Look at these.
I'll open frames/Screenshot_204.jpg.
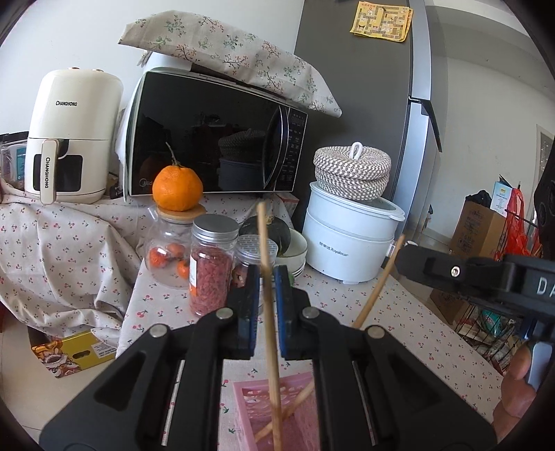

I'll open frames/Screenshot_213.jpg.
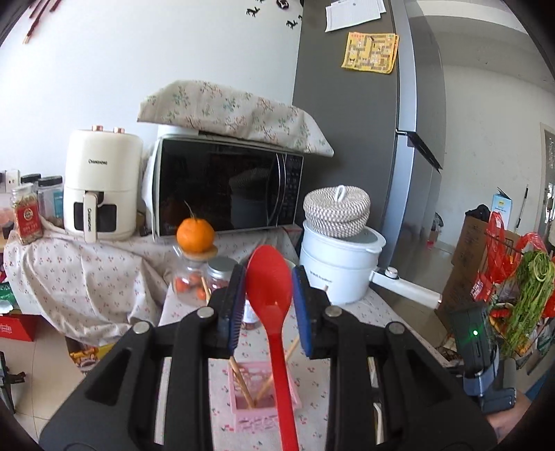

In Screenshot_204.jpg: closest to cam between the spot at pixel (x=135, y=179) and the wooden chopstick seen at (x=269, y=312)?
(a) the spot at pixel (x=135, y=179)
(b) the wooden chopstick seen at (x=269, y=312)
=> (b) the wooden chopstick seen at (x=269, y=312)
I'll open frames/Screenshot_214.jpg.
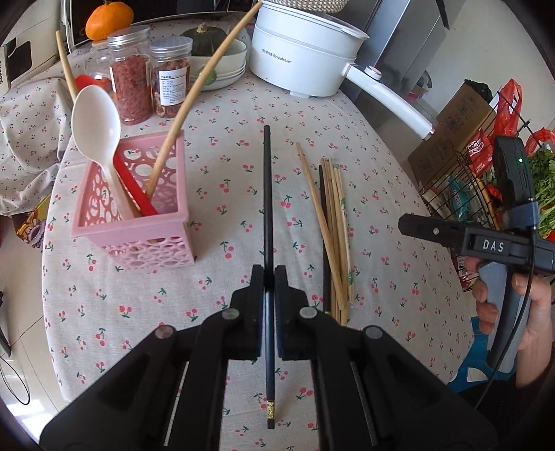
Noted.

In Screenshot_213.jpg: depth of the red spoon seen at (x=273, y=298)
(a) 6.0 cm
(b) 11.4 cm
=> (b) 11.4 cm
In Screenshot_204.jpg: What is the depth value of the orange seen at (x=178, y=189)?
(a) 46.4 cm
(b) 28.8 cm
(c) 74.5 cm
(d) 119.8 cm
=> (b) 28.8 cm
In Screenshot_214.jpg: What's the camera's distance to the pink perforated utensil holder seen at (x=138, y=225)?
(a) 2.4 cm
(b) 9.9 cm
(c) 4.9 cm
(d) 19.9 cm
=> (b) 9.9 cm
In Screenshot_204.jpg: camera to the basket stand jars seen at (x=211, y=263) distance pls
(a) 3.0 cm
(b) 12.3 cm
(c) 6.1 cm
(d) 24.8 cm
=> (d) 24.8 cm
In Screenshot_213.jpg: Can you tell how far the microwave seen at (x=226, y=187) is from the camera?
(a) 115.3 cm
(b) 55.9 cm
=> (b) 55.9 cm
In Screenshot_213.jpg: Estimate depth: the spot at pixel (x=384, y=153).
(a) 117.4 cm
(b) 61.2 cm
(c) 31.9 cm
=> (b) 61.2 cm
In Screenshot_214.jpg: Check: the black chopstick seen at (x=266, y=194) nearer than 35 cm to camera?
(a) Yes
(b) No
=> (a) Yes
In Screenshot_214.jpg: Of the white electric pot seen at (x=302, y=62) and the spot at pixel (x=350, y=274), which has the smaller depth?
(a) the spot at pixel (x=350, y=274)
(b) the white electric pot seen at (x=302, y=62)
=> (a) the spot at pixel (x=350, y=274)
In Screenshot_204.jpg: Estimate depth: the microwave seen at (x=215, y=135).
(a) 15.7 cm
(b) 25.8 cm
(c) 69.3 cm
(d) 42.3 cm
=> (d) 42.3 cm
